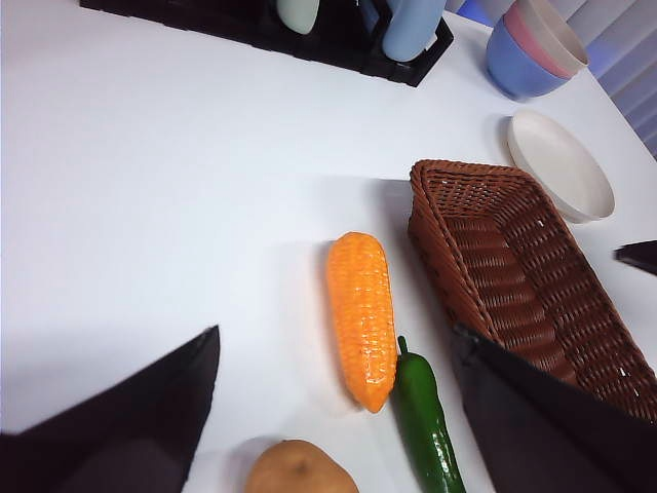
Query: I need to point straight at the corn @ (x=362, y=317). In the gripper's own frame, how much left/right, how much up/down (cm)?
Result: Right 1.8 centimetres; down 8.6 centimetres.
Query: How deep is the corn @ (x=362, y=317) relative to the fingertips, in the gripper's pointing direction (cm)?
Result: 16.7 centimetres.
